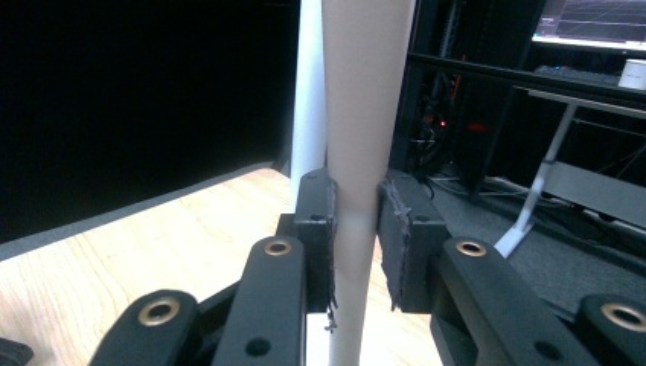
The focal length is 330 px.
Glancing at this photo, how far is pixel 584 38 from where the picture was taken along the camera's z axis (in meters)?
1.102

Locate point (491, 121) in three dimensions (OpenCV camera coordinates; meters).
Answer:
(0.774, -0.281, 1.511)

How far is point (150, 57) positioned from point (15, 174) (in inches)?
21.12

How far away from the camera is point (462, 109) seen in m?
1.843

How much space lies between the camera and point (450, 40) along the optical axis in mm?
1615

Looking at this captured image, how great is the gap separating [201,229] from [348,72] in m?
0.489

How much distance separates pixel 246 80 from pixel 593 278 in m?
1.535

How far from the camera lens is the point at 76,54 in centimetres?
92.6

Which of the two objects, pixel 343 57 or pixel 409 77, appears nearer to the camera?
pixel 343 57

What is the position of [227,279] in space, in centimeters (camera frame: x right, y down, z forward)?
(-12.2, 12.5, 42.7)

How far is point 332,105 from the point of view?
0.080 m

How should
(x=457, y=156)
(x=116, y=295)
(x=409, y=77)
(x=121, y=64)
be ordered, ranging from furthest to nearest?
(x=457, y=156) > (x=409, y=77) > (x=121, y=64) > (x=116, y=295)

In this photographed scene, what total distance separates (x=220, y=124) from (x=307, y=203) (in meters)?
1.247

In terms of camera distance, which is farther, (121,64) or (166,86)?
(166,86)

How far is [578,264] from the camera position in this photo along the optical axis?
1.335 metres

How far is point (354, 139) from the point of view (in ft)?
0.270

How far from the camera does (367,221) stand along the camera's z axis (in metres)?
0.096
